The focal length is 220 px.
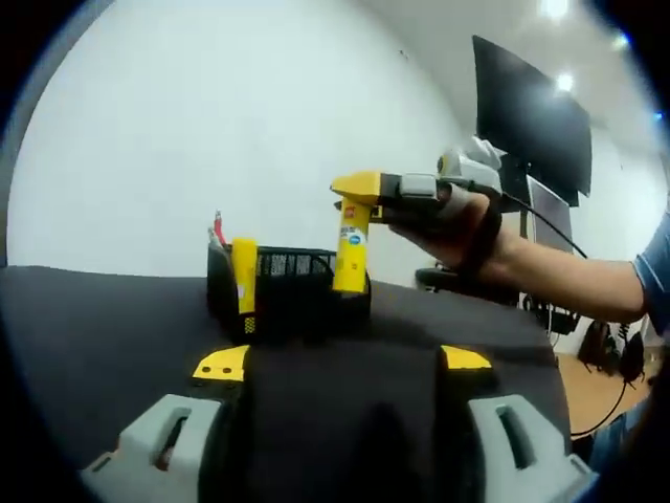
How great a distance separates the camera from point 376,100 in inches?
37.13

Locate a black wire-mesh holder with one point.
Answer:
[288,291]

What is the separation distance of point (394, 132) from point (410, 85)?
57.1 centimetres

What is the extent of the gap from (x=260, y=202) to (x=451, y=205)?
549mm

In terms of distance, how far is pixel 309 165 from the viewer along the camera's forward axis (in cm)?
71.9

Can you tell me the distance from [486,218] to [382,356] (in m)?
0.182

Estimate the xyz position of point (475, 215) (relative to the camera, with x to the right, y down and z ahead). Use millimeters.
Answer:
(135, -35, 187)

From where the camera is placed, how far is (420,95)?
1.267 m

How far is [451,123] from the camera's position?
1702 mm

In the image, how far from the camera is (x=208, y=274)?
28.3 centimetres

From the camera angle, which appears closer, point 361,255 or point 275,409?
point 275,409

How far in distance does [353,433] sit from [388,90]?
1406mm

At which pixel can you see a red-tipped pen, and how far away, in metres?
[219,228], 0.286 metres

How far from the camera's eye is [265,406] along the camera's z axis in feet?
0.404

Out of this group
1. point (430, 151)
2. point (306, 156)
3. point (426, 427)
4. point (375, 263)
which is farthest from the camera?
point (430, 151)

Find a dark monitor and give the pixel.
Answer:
(529,110)

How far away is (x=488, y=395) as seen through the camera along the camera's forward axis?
5.4cm

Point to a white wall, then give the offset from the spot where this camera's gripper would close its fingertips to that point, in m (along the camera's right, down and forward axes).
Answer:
(209,126), offset (-0.345, -0.386, 0.329)

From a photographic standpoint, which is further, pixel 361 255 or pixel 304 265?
pixel 304 265

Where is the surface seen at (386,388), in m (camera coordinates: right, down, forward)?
(0.041, 0.118, 0.161)

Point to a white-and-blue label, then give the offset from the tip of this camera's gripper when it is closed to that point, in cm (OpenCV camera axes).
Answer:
[354, 234], offset (1.7, -6.6, 8.7)

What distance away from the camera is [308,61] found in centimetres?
63.3
